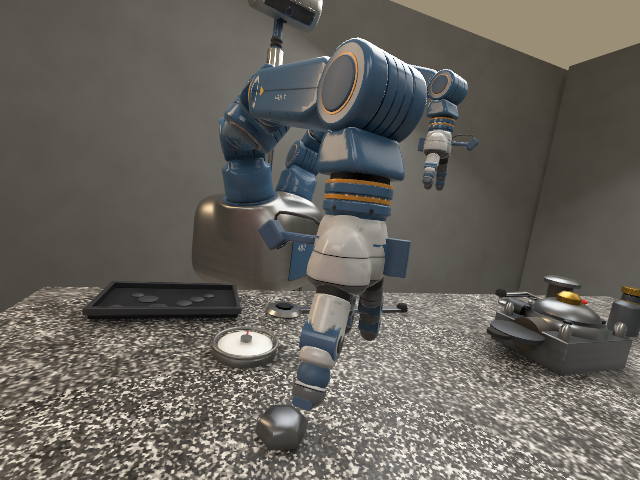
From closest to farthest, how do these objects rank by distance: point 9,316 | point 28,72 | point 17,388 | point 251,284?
point 17,388 → point 9,316 → point 251,284 → point 28,72

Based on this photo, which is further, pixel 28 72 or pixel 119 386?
pixel 28 72

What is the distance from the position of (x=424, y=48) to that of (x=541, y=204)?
1744 mm

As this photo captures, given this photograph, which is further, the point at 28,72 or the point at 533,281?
the point at 533,281

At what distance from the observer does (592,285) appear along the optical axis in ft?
7.793

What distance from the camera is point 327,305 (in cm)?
22.2

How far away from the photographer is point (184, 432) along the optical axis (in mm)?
282

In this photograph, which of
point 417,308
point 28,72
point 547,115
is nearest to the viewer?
point 417,308

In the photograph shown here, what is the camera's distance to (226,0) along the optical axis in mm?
1790

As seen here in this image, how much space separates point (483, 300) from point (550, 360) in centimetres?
38.3

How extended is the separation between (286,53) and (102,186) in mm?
1371

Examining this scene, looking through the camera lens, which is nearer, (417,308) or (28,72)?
(417,308)

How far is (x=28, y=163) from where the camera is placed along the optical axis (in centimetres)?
162.6

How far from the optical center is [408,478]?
10.38 inches

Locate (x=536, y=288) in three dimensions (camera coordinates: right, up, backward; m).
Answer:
(1.967, -0.441, -2.776)

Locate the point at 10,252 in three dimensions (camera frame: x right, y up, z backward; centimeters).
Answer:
(-168.8, -6.8, -166.7)

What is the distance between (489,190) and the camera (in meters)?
2.670

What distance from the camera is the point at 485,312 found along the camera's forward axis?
0.757m

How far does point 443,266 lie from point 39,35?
118.40 inches

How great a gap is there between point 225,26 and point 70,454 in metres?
2.155

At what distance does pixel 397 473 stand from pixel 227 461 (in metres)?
0.147

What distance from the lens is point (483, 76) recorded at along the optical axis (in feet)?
8.035

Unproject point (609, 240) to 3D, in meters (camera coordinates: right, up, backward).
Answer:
(2.174, -0.004, -2.295)
